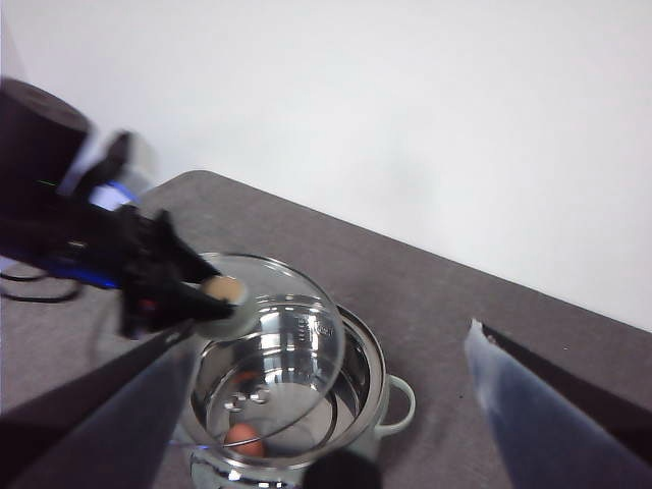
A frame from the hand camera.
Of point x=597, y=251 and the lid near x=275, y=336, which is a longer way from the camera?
point x=597, y=251
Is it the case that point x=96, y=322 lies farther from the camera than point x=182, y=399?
yes
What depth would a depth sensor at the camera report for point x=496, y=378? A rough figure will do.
112mm
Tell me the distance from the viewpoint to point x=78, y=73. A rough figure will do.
1159mm
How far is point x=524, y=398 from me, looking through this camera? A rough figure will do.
101mm
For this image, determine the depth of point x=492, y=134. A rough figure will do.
728mm
